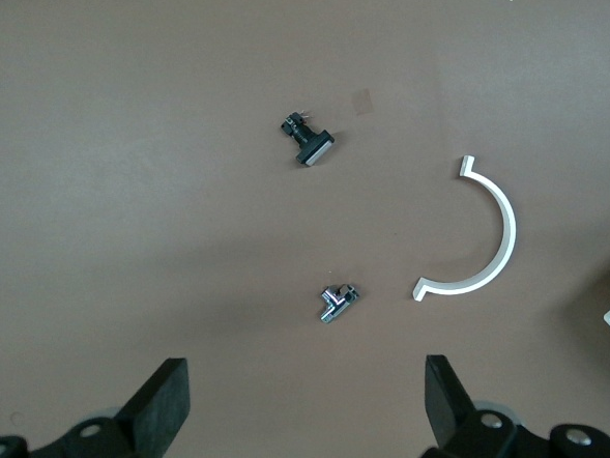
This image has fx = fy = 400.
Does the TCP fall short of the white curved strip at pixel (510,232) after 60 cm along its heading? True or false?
false
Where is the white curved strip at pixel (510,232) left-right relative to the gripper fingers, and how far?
right 230 mm
